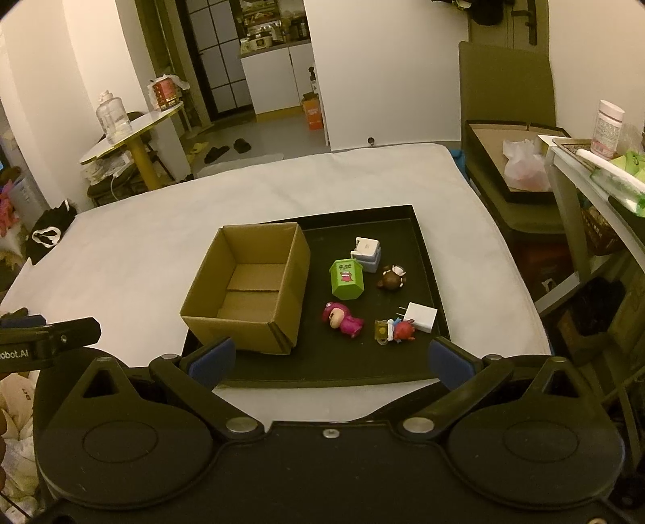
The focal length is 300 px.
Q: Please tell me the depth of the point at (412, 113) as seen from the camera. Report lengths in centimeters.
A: 157.0
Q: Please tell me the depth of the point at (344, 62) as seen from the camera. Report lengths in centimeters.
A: 135.6
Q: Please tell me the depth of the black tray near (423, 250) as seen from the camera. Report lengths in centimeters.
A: 50.1
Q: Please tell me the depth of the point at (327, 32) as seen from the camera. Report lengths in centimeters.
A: 122.5
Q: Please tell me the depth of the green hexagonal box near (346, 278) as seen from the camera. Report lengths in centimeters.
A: 45.2
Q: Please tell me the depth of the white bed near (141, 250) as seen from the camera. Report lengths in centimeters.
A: 69.2
